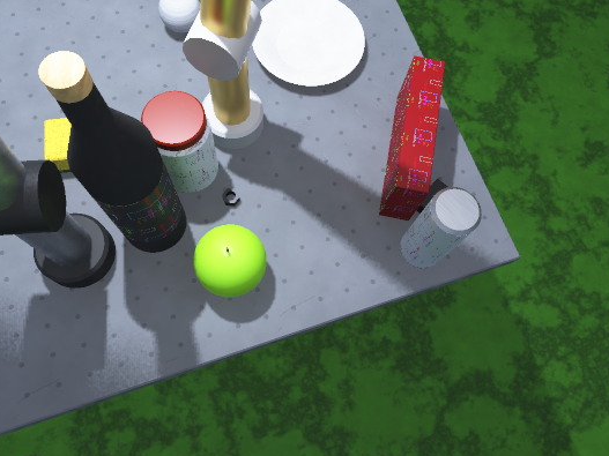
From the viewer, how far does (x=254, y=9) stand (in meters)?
0.518

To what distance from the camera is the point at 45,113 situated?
0.672 meters

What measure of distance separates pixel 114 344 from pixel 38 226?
0.645 ft

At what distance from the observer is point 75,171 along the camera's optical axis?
1.446 ft

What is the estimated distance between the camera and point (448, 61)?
6.077 ft

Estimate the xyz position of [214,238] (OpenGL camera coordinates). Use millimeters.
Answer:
(-98, -11, -556)

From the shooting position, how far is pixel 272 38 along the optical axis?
727 mm

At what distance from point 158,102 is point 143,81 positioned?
17.4 cm

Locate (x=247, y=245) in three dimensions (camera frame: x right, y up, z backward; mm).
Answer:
(-61, -19, -556)

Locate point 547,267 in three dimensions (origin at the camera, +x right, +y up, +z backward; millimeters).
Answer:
(764, -124, -1613)

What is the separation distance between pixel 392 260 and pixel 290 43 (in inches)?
13.40

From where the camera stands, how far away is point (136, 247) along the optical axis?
615 mm

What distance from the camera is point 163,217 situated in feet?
1.784

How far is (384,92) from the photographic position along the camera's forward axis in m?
0.717

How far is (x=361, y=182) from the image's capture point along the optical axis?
669 millimetres
